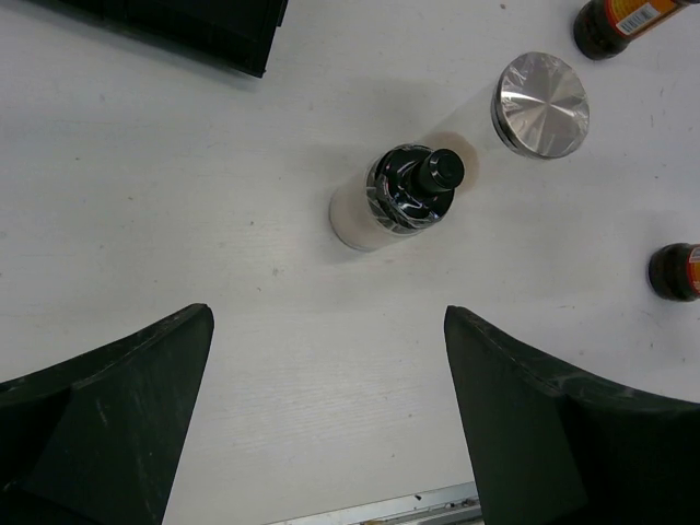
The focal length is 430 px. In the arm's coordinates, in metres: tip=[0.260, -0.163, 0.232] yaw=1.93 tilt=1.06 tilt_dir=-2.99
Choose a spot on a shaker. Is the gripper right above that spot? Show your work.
Shaker: pixel (400, 197)
Going straight down, the gripper lands at: (249, 321)
Offset right in the image: about 0.077 m
Offset up in the image: about 0.078 m
Image right, in the arm's axes = (cos(yaw), sin(yaw)) = (cos(1.93), sin(1.93)) = (-0.352, 0.936)
Image up, in the arm's axes = (-sin(yaw), cos(yaw)) = (-0.936, -0.352)
Move = offset right * image right + offset up * image up = 0.077 * (-0.352, 0.936) + 0.078 * (-0.936, -0.352) = (-0.100, 0.045) m
New position = tip + move = (0.260, -0.163) + (-0.100, 0.045) = (0.160, -0.118) m
Distance to move = sqrt((-0.100)^2 + 0.045^2) = 0.110 m
Lined up (within 0.02 m)? 0.110 >= 0.02, so no
